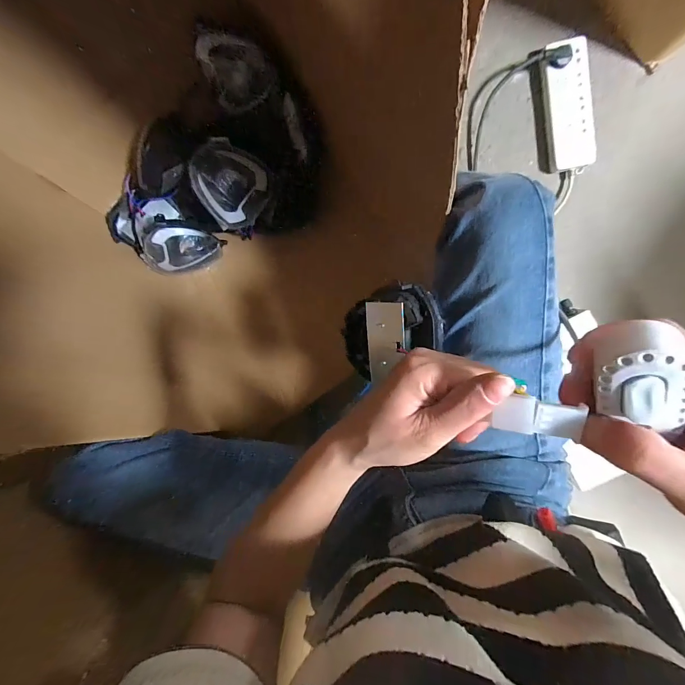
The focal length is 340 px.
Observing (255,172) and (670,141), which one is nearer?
(255,172)

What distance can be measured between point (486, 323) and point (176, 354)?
0.474 m

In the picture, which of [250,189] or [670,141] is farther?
[670,141]

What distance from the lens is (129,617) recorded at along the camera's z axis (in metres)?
0.350

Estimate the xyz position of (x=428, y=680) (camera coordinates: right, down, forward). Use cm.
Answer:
(3.8, 14.9, 14.9)

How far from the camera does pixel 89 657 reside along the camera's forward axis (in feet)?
0.996

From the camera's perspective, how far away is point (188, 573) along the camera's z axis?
407 millimetres

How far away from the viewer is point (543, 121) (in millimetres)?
660

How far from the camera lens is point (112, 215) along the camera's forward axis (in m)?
0.625

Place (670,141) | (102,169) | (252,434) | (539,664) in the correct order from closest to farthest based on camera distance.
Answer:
(539,664) < (252,434) < (670,141) < (102,169)

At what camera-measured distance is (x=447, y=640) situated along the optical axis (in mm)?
165

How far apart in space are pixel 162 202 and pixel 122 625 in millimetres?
639

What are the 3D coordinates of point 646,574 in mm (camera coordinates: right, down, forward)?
(255, 194, 284)

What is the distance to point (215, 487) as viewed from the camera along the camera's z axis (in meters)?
0.457

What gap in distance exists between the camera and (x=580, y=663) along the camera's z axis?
0.535 ft

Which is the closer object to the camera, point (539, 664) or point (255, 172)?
point (539, 664)

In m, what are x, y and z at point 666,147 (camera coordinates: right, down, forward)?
(0.688, -0.414, 0.720)

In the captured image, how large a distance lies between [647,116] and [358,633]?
3.299 feet

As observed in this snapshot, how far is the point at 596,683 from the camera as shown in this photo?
0.153 m

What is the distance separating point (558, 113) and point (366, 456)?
0.777 m

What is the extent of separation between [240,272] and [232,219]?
123 mm

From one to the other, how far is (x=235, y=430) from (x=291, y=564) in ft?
0.878

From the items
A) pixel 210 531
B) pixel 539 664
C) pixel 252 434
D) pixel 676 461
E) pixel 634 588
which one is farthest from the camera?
pixel 252 434
